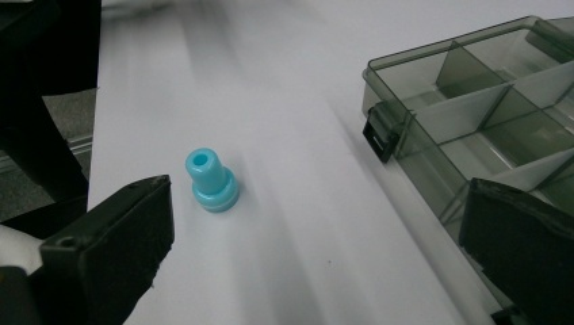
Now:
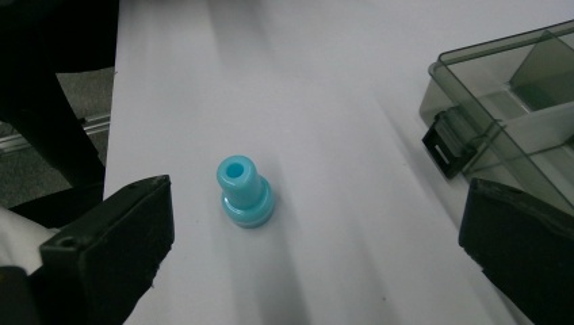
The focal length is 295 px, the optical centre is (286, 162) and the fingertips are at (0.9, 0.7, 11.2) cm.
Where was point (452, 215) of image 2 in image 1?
[388, 194]
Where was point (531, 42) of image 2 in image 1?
[444, 50]
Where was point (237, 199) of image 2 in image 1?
[204, 185]
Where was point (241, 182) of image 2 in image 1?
[206, 168]
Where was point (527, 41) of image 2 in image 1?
[440, 49]
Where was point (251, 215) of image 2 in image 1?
[217, 200]
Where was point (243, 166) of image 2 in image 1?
[207, 156]
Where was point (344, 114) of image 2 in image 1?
[299, 114]
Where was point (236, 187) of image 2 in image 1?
[202, 173]
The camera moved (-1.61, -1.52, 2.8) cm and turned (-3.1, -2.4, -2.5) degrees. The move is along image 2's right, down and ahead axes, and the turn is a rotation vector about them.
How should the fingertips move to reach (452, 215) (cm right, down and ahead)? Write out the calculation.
Match in image 1: (388, 194)
Lens distortion: small
With the camera's turn undone = (388, 194) rotated by (3.1, 2.4, 2.5) degrees = (400, 183)
Parallax in x = 400 − 452 = -52 px
Pixels from centre = 400 − 286 = 114 px
Depth = (focal length × move right − pixels from centre × move ahead) ÷ parallax = (295 × (-1.61) − 114 × 2.8) ÷ (-52) = (-474.95 − 319.2) ÷ (-52) = -794.15 ÷ (-52) = 15.3 cm
Right of the camera = (x − centre x) × depth ÷ focal length = (452 − 286) × 15.3 ÷ 295 = 8.6 cm
Down from the camera = (y − centre y) × depth ÷ focal length = (215 − 162) × 15.3 ÷ 295 = 2.7 cm
From the fingertips = (right, down, depth) − fingertips = (8.6, 2.7, 15.3) − (0.9, 0.7, 11.2) = (7.7, 2.0, 4.1) cm
Would closing now pinch that exact spot? no
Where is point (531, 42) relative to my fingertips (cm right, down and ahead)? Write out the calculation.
Match in image 1: (444, 50)
Lens distortion: small
With the camera's turn undone = (444, 50) rotated by (3.1, 2.4, 2.5) degrees = (469, 36)
Parallax in x = 469 − 531 = -62 px
Pixels from centre = 469 − 286 = 183 px
Depth = (focal length × move right − pixels from centre × move ahead) ÷ parallax = (295 × (-1.61) − 183 × 2.8) ÷ (-62) = (-474.95 − 512.4) ÷ (-62) = -987.35 ÷ (-62) = 15.9 cm
Right of the camera = (x − centre x) × depth ÷ focal length = (531 − 286) × 15.9 ÷ 295 = 13.2 cm
Down from the camera = (y − centre y) × depth ÷ focal length = (42 − 162) × 15.9 ÷ 295 = -6.5 cm
From the fingertips = (right, down, depth) − fingertips = (13.2, -6.5, 15.9) − (0.9, 0.7, 11.2) = (12.3, -7.2, 4.7) cm
Would closing now pinch that exact spot? no
